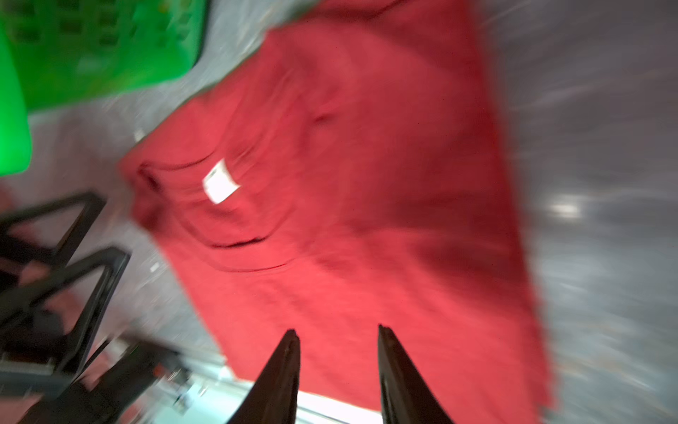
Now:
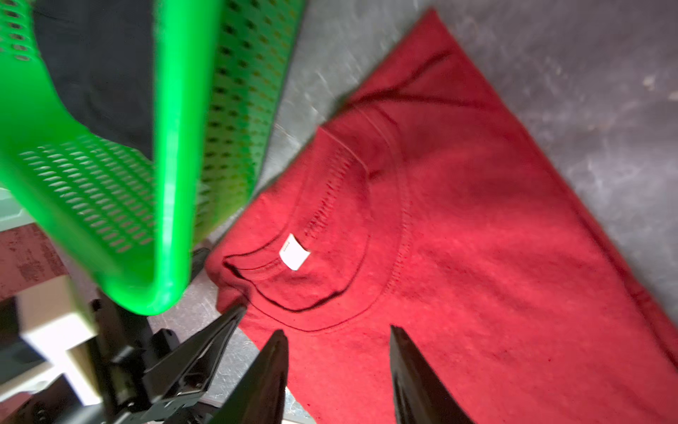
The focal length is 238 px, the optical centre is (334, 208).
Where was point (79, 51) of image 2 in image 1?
out of view
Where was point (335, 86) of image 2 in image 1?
out of view
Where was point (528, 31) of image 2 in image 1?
out of view
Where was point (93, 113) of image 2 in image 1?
out of view
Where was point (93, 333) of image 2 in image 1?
out of view
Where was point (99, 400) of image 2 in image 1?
out of view
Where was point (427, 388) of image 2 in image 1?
on the gripper
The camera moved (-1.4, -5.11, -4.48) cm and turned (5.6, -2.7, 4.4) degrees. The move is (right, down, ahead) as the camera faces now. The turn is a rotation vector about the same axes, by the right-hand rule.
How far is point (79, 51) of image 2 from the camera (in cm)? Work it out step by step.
Same point in image 1: out of view, so can't triangulate
Estimated depth ≈ 17.7 cm
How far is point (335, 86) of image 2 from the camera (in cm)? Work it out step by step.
Same point in image 1: out of view, so can't triangulate
Estimated depth ≈ 15.0 cm
